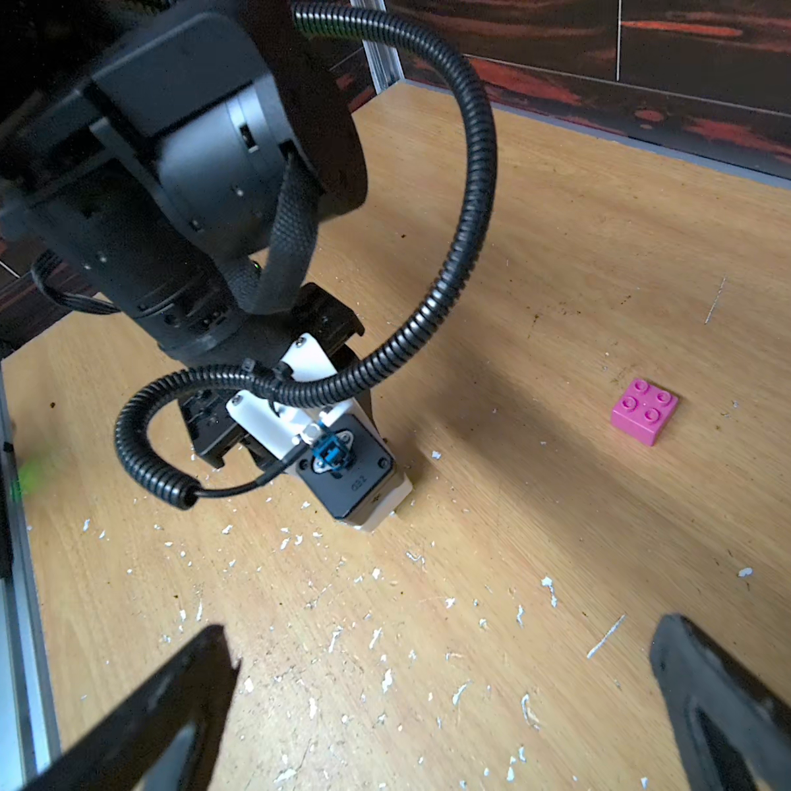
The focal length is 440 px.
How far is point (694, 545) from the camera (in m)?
0.27
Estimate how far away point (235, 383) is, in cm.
18.4
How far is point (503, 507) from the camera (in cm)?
31.0
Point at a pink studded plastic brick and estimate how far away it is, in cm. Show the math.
Pixel: (644, 407)
Endpoints: (629, 433), (657, 387)
Span in pixels = √((657 − 629)² + (433 − 387)²) = 54 px
Real span ≈ 3.6 cm
Depth = focal length × real span / span in pixels = 440 × 3.6 / 54 = 29.3 cm
